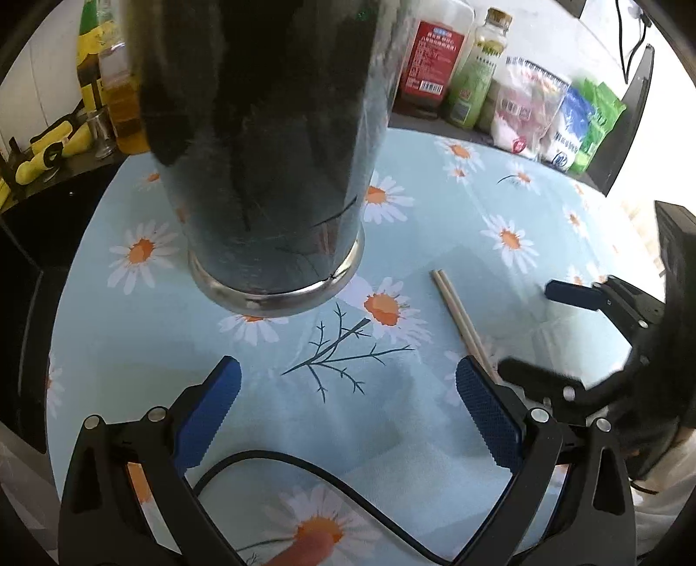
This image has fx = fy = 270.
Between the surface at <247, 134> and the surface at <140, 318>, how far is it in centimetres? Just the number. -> 13.8
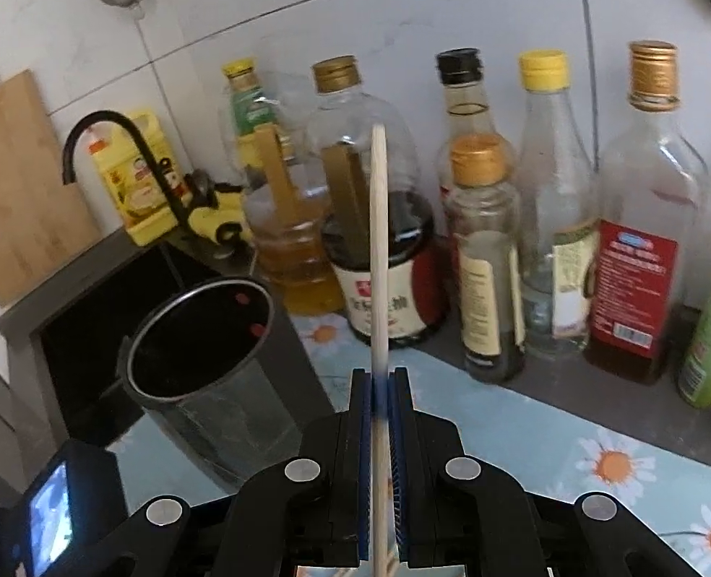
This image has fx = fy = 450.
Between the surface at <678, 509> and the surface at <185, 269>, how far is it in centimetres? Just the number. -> 78.7
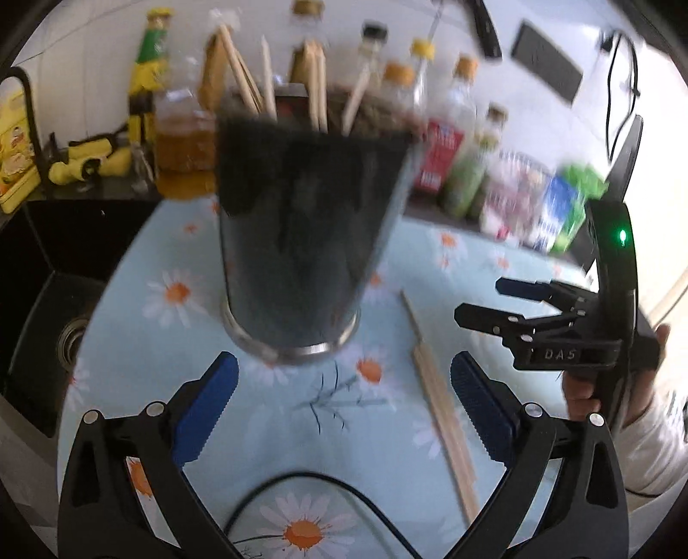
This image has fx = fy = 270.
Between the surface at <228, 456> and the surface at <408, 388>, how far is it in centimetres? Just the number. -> 14.4
